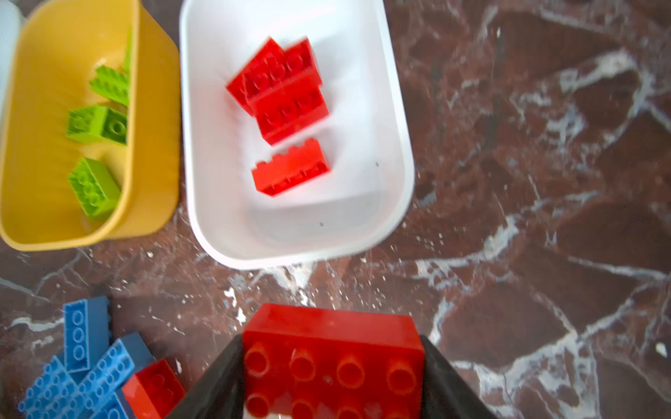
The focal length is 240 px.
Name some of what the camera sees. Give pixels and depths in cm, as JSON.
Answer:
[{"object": "red lego", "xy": [327, 327], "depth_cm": 8.1}]

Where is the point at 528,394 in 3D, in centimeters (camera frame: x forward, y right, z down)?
(17.3, 14.8, 12.5)

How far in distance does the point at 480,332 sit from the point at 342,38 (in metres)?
0.274

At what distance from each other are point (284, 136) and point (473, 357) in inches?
9.29

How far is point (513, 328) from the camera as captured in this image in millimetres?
179

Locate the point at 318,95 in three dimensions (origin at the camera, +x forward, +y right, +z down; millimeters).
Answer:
(210, -7, -96)

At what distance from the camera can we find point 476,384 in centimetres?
18.0

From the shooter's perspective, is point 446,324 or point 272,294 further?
point 272,294

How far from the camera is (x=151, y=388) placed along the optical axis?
214 mm

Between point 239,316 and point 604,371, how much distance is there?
0.286m

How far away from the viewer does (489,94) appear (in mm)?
203

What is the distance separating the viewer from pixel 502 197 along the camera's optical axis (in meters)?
0.192

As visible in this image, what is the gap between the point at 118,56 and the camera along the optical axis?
29.7cm

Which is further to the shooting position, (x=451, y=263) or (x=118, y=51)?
(x=118, y=51)

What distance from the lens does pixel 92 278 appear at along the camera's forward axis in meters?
0.276

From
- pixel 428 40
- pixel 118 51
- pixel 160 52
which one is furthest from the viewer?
pixel 118 51

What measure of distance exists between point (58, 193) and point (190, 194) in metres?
0.220

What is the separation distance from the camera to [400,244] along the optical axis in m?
0.204
